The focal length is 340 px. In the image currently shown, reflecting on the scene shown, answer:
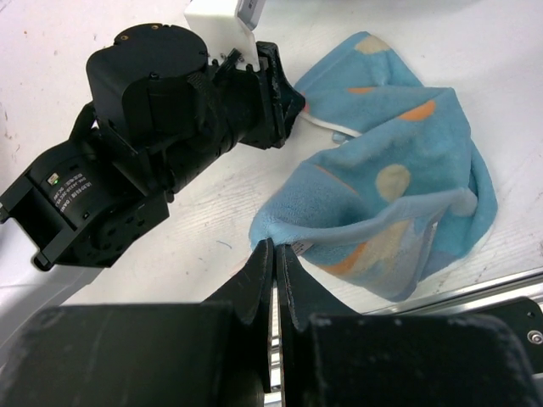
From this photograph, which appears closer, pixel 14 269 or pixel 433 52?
pixel 14 269

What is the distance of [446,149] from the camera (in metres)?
0.317

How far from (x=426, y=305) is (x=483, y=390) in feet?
1.239

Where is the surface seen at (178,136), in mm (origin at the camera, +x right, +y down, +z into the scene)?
(-71, -52, 236)

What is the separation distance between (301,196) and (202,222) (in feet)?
1.012

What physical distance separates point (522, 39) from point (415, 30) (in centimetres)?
10.2

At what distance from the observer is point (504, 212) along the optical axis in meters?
0.337

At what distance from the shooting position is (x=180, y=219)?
1.559 ft

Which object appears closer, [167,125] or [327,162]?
[167,125]

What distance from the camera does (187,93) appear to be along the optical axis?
20.9cm

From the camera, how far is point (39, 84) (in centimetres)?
56.9

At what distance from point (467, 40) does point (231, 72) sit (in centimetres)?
25.0

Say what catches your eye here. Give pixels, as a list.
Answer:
- light blue cartoon-print towel [386,161]

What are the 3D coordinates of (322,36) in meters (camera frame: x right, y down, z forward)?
(0.053, -0.206, 0.395)

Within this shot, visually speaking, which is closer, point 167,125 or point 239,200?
point 167,125

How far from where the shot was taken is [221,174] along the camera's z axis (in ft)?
1.474

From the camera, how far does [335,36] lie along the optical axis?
39.0 cm

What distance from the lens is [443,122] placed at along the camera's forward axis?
0.323 metres
